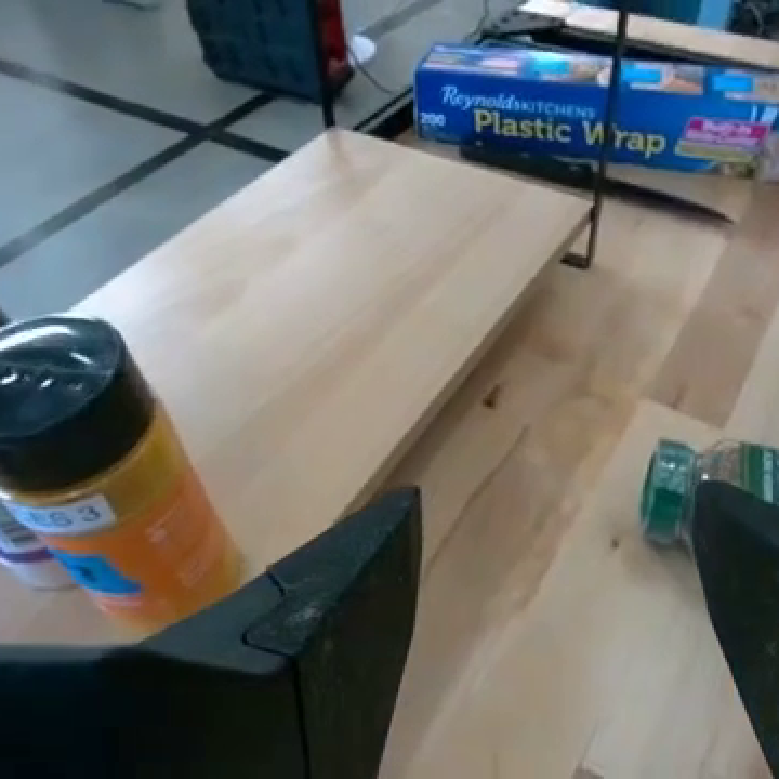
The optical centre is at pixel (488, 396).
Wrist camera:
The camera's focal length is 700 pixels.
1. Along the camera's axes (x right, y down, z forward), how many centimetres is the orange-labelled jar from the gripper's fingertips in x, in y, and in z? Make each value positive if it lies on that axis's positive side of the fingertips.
-11.3, -1.5, 5.4
